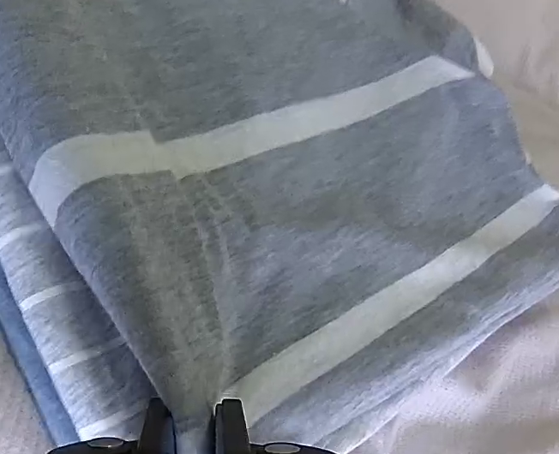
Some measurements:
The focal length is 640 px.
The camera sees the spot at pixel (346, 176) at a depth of 23 cm.
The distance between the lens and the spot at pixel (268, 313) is 19 cm.
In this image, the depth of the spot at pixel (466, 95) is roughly 28 cm.
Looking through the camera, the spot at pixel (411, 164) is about 26 cm away.
